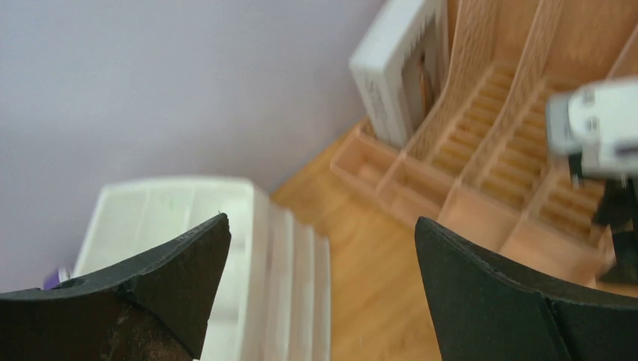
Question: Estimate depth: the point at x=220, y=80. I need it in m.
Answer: Close to 0.403 meters.

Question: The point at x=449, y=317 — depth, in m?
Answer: 0.109 meters, roughly.

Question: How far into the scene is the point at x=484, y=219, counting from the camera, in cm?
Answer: Maybe 41.2 centimeters.

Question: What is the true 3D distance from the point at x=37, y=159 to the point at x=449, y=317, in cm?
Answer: Straight line: 43.4 centimeters.

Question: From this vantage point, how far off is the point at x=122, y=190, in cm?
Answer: I'd estimate 34.8 centimeters.

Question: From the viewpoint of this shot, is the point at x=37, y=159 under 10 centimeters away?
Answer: no

